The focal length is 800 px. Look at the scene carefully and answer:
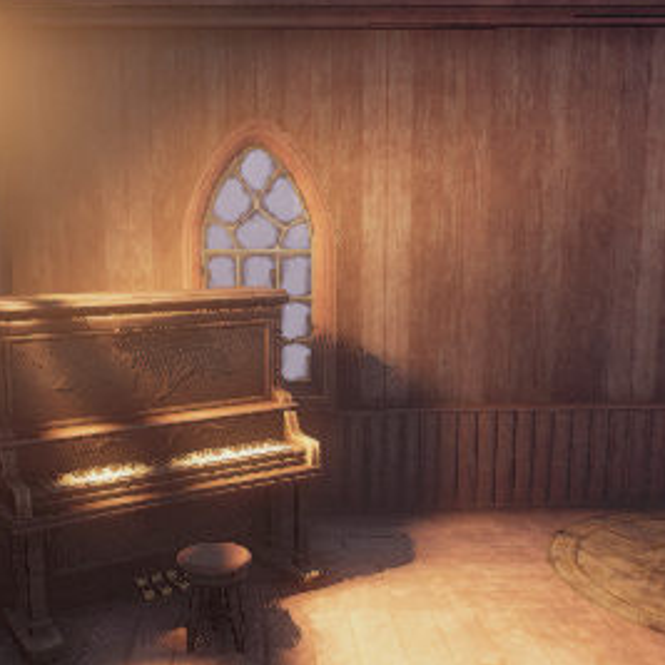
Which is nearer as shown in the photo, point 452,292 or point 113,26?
point 113,26

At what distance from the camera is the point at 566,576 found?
525 centimetres

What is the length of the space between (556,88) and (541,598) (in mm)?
3776

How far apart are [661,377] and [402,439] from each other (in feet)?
7.08

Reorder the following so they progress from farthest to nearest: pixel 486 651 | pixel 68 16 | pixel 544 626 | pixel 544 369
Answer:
1. pixel 544 369
2. pixel 68 16
3. pixel 544 626
4. pixel 486 651

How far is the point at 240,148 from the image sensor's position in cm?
607

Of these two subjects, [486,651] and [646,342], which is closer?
[486,651]

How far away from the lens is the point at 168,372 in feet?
15.9

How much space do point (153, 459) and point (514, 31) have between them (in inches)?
165

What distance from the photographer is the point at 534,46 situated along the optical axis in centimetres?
627

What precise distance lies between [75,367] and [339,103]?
9.75 feet

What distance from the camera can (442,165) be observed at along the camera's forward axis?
6293 millimetres

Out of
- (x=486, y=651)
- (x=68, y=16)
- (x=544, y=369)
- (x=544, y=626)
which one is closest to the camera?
(x=486, y=651)

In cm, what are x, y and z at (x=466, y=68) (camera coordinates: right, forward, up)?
(99, 624, 198)

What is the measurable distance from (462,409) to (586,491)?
4.15 feet

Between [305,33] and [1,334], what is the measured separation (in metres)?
3.31

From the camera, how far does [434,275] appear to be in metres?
6.38

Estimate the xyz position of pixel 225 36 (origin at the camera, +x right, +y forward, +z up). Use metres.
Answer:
(-0.82, 6.02, 2.20)

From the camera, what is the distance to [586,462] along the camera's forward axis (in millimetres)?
6644

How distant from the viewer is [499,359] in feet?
21.4

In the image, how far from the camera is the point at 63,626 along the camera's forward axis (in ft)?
14.5

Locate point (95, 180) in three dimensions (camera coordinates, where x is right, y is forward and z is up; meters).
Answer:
(-1.83, 6.03, 1.15)
